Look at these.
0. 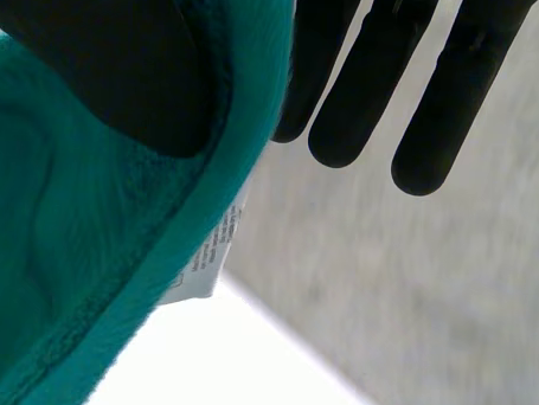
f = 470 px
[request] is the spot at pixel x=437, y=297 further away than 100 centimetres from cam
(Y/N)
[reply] N.
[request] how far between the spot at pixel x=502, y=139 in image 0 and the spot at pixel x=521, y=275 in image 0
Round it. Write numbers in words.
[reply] Seventeen centimetres.
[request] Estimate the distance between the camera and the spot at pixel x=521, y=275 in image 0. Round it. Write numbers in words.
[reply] Fifty-six centimetres.
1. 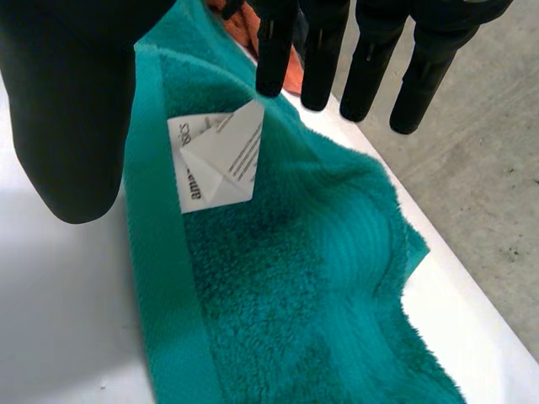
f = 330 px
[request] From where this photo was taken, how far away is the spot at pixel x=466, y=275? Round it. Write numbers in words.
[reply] Fifty-five centimetres.
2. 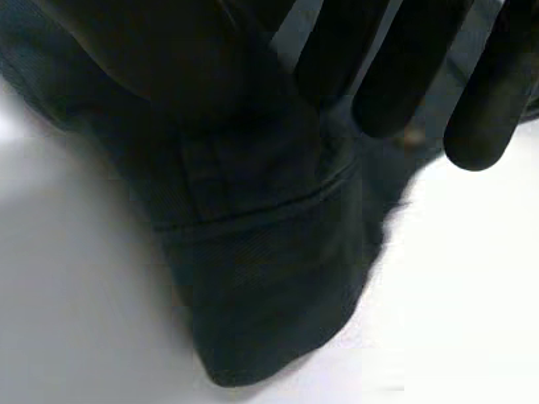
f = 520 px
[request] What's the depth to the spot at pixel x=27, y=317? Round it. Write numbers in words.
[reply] Twelve centimetres.
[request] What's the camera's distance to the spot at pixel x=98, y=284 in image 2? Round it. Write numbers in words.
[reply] Thirteen centimetres.
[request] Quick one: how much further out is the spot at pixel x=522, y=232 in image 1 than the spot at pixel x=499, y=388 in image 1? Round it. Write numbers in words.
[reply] Twenty-one centimetres.
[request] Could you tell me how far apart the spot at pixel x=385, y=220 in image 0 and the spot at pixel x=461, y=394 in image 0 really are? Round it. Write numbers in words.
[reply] Twenty-three centimetres.
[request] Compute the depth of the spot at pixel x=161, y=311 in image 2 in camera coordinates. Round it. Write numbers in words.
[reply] Thirteen centimetres.
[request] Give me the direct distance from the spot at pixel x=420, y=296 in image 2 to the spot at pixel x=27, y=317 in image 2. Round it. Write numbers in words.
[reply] Twelve centimetres.
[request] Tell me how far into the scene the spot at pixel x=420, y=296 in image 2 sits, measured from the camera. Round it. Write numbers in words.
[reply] Eighteen centimetres.
